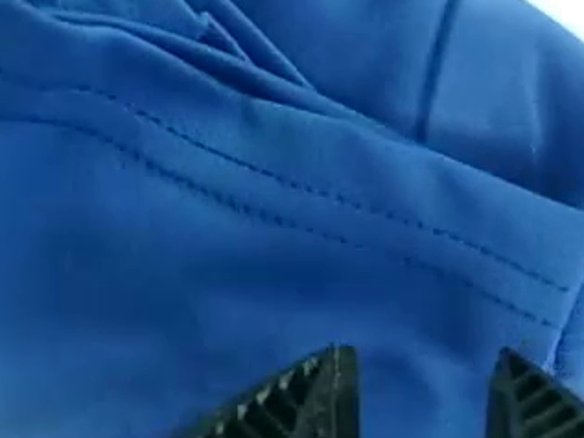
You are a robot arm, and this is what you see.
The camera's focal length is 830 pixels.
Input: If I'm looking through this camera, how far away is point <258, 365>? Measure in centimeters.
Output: 13.8
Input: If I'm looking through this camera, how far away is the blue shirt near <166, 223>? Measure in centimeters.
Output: 13.6
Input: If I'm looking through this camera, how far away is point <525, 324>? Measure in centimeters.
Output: 12.9
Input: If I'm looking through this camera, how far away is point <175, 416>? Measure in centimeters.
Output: 14.1
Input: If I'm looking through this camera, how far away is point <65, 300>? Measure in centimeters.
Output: 14.0
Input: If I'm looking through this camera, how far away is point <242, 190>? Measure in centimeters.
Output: 13.4
